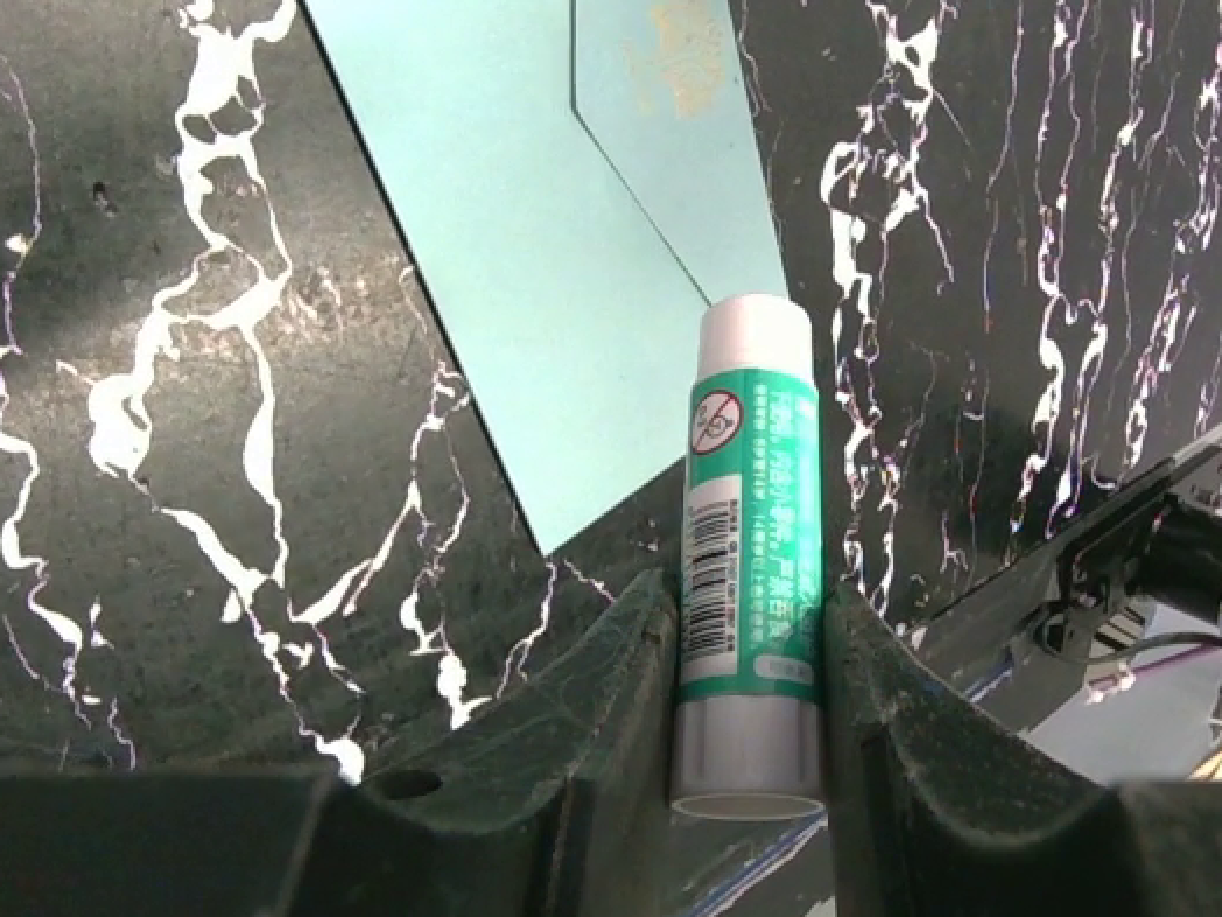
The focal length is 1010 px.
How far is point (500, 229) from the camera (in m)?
0.24
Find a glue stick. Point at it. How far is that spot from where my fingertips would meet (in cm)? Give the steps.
Where the fingertips would meet: at (747, 587), depth ≈ 14.9 cm
Glue stick: at (749, 495), depth ≈ 13.6 cm
Forward = object depth − fingertip depth = 13.6 − 14.9 = -1.3 cm
Right of the fingertips ≈ 0.1 cm
Down from the fingertips ≈ -1.4 cm
Distance = √(forward² + right² + down²) = √((-1.3)² + 0.1² + (-1.4)²) = 1.9 cm
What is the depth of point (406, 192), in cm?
22.5
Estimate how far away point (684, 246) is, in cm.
28.6
